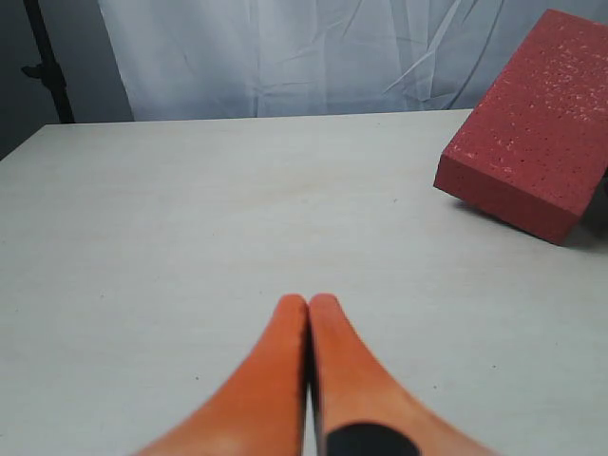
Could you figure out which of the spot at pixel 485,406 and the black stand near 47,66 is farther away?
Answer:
The black stand near 47,66 is further.
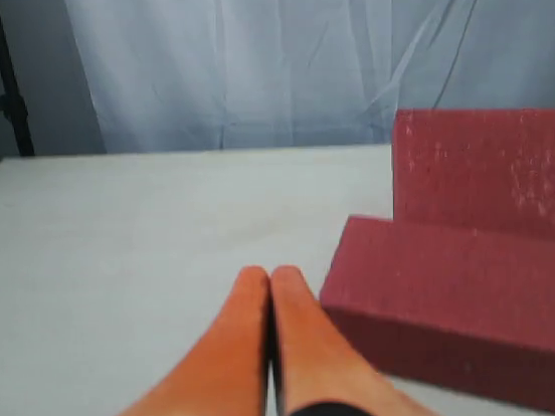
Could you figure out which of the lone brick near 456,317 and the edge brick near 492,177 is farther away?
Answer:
The edge brick is further.
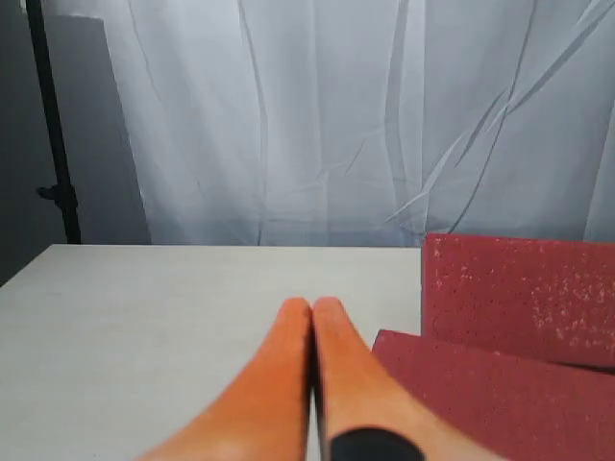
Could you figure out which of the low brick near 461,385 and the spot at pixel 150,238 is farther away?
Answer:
The spot at pixel 150,238 is further.
